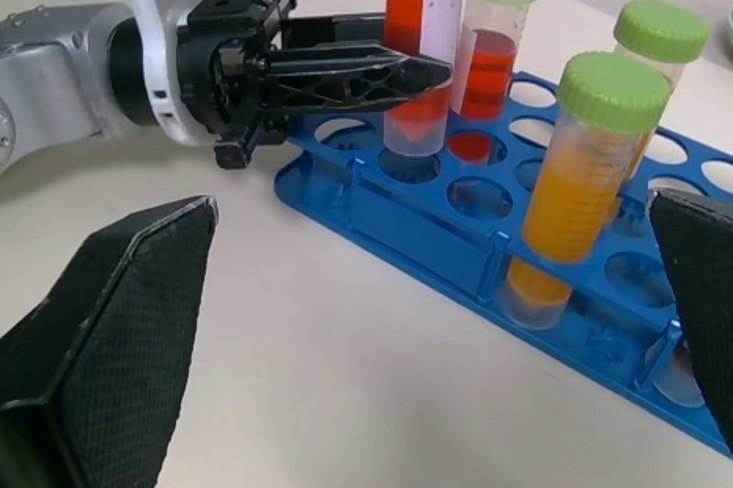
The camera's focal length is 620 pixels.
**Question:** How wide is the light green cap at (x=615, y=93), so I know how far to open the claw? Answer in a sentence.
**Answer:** That'd be about 3.3 cm.

